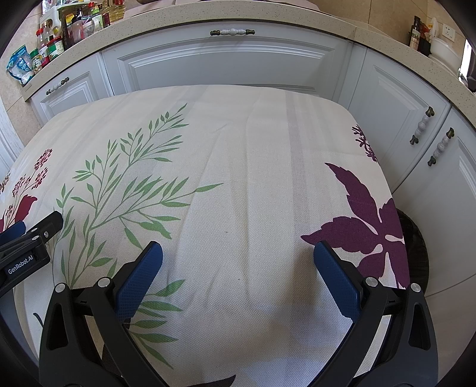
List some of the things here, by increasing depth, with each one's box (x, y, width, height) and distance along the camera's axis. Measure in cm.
floral tablecloth: [0, 85, 409, 302], 13.9 cm
white kitchen cabinet: [102, 21, 251, 80], 43.1 cm

